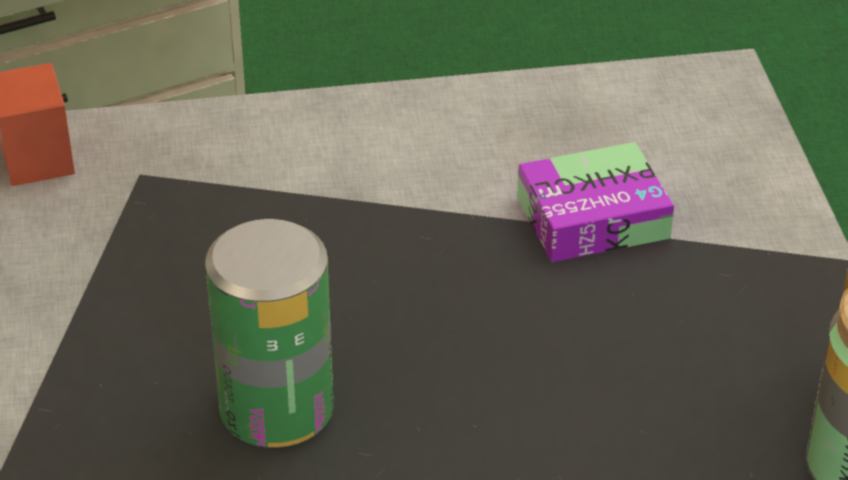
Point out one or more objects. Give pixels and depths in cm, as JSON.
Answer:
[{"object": "block", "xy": [34, 125], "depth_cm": 126.6}]

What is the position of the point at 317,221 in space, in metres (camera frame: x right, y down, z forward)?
(-0.069, -0.012, 1.265)

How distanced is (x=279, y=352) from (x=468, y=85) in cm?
37.7

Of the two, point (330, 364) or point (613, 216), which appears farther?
point (613, 216)

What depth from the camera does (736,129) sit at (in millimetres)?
1340

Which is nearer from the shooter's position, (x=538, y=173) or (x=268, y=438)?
(x=268, y=438)

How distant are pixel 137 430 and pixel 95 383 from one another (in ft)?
0.157

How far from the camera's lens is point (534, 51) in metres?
2.706

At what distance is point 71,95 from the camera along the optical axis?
2.362m

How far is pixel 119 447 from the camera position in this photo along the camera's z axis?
43.88 inches

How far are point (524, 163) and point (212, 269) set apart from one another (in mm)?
287

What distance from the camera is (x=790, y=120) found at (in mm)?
2589

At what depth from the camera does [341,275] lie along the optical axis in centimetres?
122.5

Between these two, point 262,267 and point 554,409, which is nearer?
point 262,267

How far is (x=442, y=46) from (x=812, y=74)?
1.670 ft

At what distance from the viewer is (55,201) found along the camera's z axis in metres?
1.281

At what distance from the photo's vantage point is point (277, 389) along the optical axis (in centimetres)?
107.8

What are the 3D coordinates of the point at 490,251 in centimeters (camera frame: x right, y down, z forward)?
(4.2, 0.7, 124.3)
